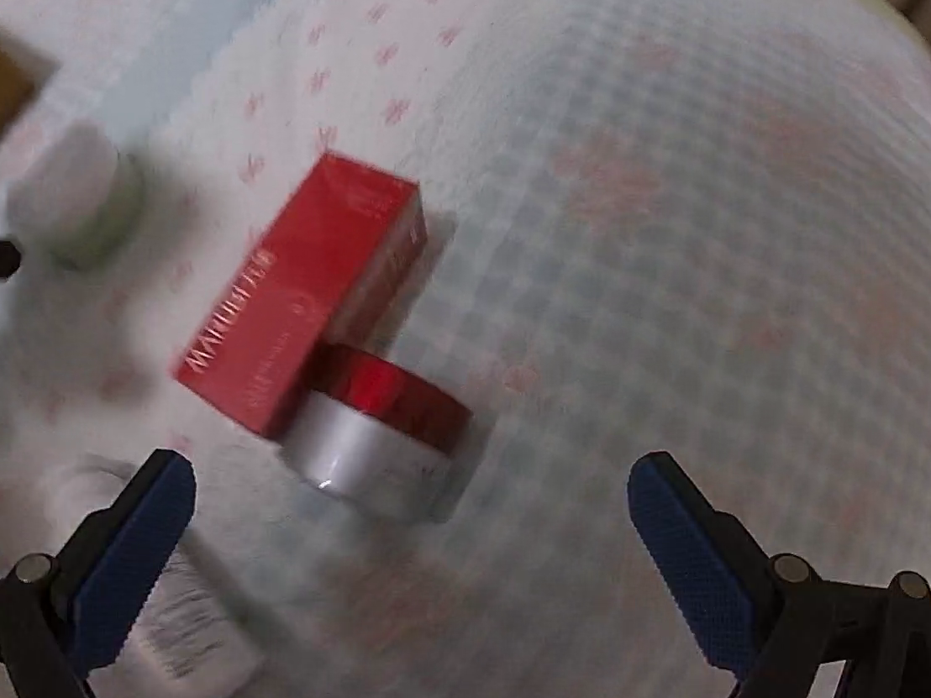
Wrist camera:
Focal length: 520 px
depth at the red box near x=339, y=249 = 17.7 centimetres
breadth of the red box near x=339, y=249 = 5.2 centimetres
